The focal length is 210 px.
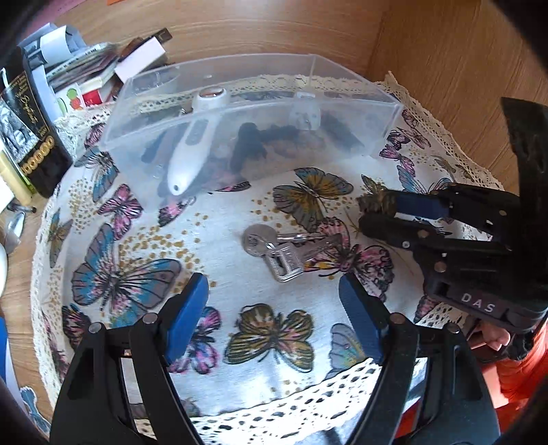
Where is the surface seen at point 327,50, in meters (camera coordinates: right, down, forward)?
(0.111, -0.357, 0.321)

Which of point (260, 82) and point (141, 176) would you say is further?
point (260, 82)

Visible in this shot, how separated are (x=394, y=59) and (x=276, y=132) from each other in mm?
403

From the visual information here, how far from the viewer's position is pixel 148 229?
140 mm

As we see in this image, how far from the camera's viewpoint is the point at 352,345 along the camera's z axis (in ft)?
0.372

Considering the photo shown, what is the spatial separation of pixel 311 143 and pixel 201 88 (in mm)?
193

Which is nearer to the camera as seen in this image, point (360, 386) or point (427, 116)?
point (360, 386)

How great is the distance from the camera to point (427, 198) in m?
0.127

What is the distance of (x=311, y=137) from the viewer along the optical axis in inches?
6.35

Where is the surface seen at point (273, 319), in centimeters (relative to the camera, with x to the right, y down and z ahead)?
(-0.1, 6.1, 11.9)

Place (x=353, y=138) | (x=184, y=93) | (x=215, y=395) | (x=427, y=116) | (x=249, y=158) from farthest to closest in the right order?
(x=427, y=116)
(x=184, y=93)
(x=353, y=138)
(x=249, y=158)
(x=215, y=395)

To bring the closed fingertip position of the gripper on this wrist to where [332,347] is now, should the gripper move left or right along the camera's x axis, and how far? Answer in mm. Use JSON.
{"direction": "right", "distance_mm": 37}

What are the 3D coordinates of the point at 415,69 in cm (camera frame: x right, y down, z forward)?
(27.5, -29.4, 25.6)

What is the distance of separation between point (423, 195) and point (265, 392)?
173 millimetres

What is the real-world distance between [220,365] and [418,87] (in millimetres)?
496

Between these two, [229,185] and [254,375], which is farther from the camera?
[229,185]

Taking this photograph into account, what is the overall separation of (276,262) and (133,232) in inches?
4.44

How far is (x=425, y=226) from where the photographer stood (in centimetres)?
10.4

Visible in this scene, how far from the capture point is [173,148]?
114 mm

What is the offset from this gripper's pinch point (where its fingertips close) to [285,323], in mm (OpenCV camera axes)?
(7, 29, -12)

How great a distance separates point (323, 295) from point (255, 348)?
57 mm

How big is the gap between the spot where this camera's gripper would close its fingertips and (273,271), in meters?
0.007

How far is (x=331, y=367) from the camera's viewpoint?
0.343 feet

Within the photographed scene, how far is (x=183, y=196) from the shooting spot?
15.7 cm

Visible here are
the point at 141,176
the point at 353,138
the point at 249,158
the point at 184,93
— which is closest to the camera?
the point at 141,176

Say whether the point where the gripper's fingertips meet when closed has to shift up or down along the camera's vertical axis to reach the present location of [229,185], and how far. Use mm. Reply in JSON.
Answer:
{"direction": "up", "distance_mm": 65}

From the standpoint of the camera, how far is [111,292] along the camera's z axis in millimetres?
110
